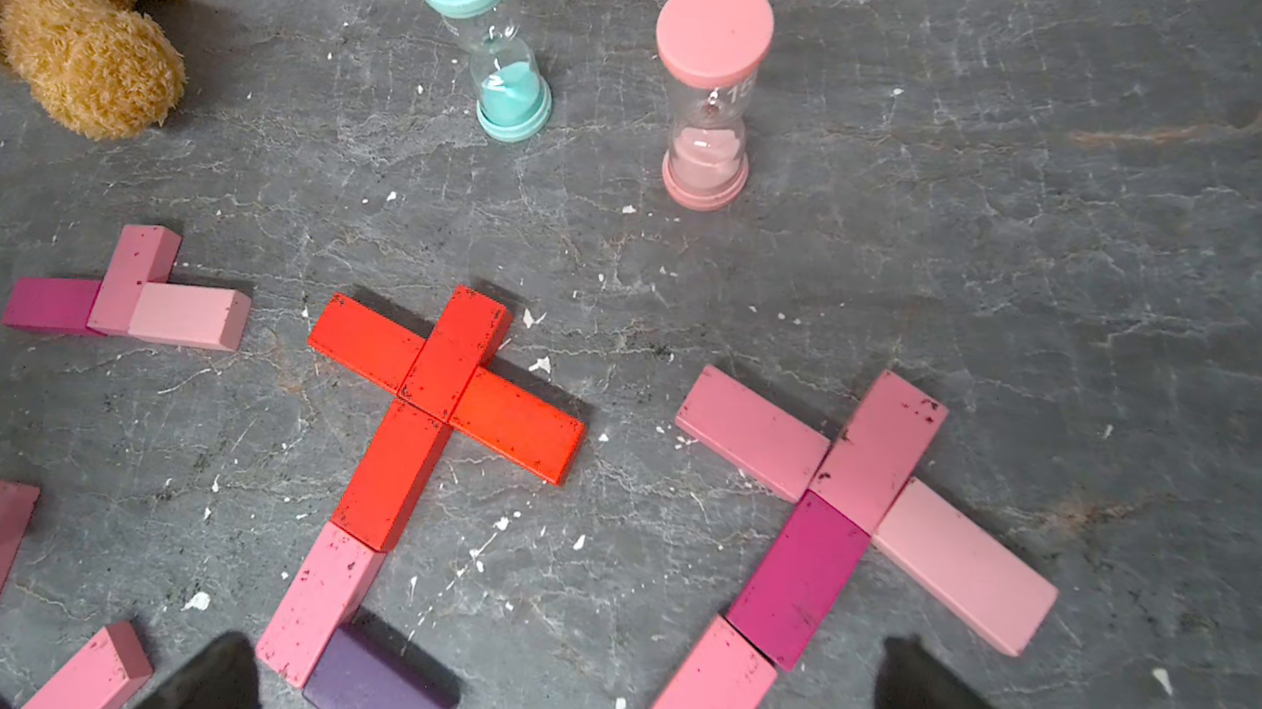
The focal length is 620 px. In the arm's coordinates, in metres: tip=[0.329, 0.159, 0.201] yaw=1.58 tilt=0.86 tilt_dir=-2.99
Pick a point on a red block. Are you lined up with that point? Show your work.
Red block: at (406, 445)
Where the gripper would land, going straight down: (645, 613)
Offset right in the picture ≈ -0.109 m
Offset up in the picture ≈ 0.066 m
Picture right, in the arm's axes = (cos(yaw), sin(yaw)) = (cos(1.58), sin(1.58)) = (-0.009, 1.000)
Picture up, in the arm's axes = (-sin(yaw), cos(yaw)) = (-1.000, -0.009)
Move = offset right · picture right + offset up · picture up = -0.109 · (-0.009, 1.000) + 0.066 · (-1.000, -0.009) = (-0.065, -0.110) m
Target = tip + move = (0.329, 0.159) + (-0.065, -0.110) = (0.264, 0.049) m
Length of the move = √((-0.065)² + (-0.110)²) = 0.128 m
Lined up (within 0.02 m)? 0.128 ≥ 0.02, so no
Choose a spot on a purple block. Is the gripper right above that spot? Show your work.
Purple block: at (369, 692)
Where the gripper would land, going straight down: (645, 613)
Offset right in the picture ≈ -0.115 m
Offset up in the picture ≈ -0.029 m
Picture right, in the arm's axes = (cos(yaw), sin(yaw)) = (cos(1.58), sin(1.58)) = (-0.009, 1.000)
Picture up, in the arm's axes = (-sin(yaw), cos(yaw)) = (-1.000, -0.009)
Move = offset right · picture right + offset up · picture up = -0.115 · (-0.009, 1.000) + (-0.029) · (-1.000, -0.009) = (0.030, -0.115) m
Target = tip + move = (0.329, 0.159) + (0.030, -0.115) = (0.359, 0.044) m
Length of the move = √(0.030² + (-0.115)²) = 0.119 m
Lined up (within 0.02 m)? 0.119 ≥ 0.02, so no
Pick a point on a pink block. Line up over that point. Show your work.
Pink block: at (1000, 596)
Where the gripper would land, going straight down: (645, 613)
Offset right in the picture ≈ 0.134 m
Offset up in the picture ≈ 0.009 m
Picture right, in the arm's axes = (cos(yaw), sin(yaw)) = (cos(1.58), sin(1.58)) = (-0.009, 1.000)
Picture up, in the arm's axes = (-sin(yaw), cos(yaw)) = (-1.000, -0.009)
Move = offset right · picture right + offset up · picture up = 0.134 · (-0.009, 1.000) + 0.009 · (-1.000, -0.009) = (-0.010, 0.134) m
Target = tip + move = (0.329, 0.159) + (-0.010, 0.134) = (0.319, 0.293) m
Length of the move = √((-0.010)² + 0.134²) = 0.134 m
Lined up before moving (within 0.02 m)? 0.134 ≥ 0.02, so no
